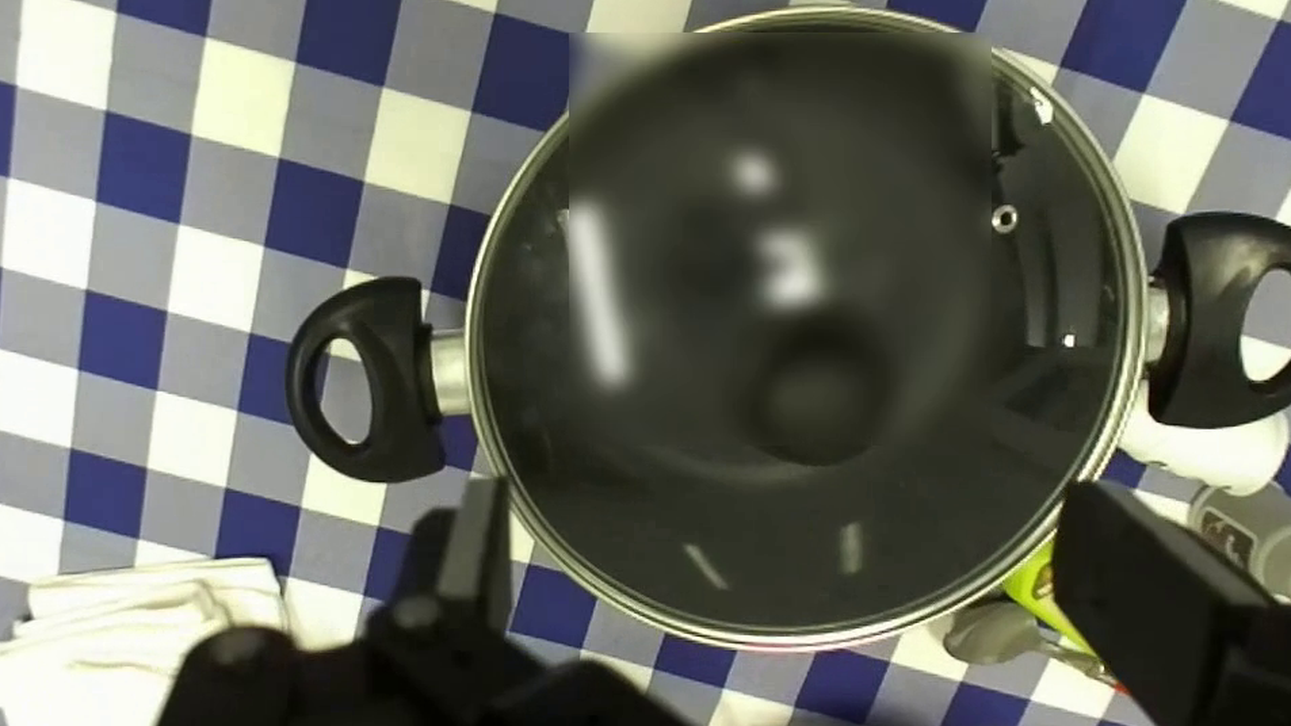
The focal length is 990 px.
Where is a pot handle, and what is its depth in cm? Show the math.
Pixel: (1225, 247)
Edge pixels: (1242, 423), (1253, 216)
Size in pixels = sqrt((1253 - 1242)^2 + (423 - 216)^2) = 207 px
Real size: about 7.7 cm
Distance from the camera = focal length * real size / size in pixels = 990 * 7.7 / 207 = 36.8 cm
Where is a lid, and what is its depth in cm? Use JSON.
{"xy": [803, 355], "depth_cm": 32.9}
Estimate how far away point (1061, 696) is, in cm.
54.5
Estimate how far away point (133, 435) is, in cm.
51.2
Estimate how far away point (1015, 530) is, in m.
0.396
